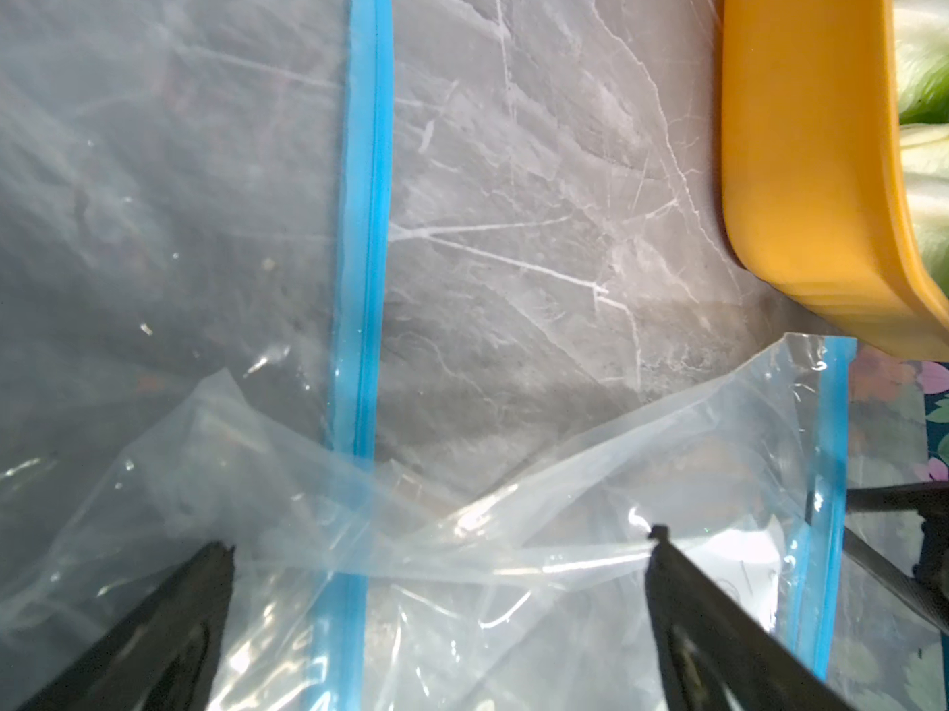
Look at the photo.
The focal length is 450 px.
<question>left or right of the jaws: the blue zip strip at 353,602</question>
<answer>Left</answer>
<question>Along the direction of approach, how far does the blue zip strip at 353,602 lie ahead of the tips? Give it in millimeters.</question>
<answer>8 millimeters</answer>
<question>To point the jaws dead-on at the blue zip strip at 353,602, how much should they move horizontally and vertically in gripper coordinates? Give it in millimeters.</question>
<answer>Left: 24 millimeters / down: 25 millimeters</answer>
